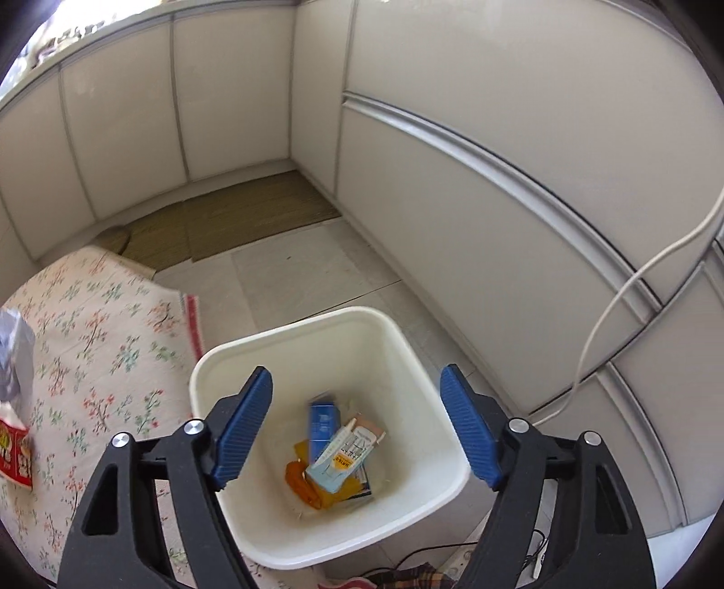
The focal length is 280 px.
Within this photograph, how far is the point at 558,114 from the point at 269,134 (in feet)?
3.082

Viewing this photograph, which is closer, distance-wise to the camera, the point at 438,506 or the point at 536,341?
the point at 438,506

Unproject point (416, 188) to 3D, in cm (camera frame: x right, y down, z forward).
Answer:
(11.1, -20.5, 47.7)

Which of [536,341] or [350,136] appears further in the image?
[350,136]

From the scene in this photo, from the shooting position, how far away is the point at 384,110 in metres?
0.459

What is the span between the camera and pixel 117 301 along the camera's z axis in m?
0.278

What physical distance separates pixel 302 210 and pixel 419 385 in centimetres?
75.9

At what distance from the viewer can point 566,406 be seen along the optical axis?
0.271 meters

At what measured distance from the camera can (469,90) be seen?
0.289 metres

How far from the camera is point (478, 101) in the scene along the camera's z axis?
0.945ft

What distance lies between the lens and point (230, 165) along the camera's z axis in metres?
0.866

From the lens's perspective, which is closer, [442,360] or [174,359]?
[174,359]

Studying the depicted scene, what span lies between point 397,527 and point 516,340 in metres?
0.339

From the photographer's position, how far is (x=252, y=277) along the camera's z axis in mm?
675

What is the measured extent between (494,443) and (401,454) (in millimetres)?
336

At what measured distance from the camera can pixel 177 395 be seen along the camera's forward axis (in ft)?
0.738

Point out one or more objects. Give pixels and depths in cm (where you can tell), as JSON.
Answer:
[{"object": "white square plastic bin", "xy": [407, 363], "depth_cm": 27.5}, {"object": "white cable", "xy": [646, 266]}, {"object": "floral cloth", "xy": [104, 345]}]

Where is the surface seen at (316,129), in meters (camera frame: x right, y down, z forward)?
(-0.121, -0.509, 0.718)
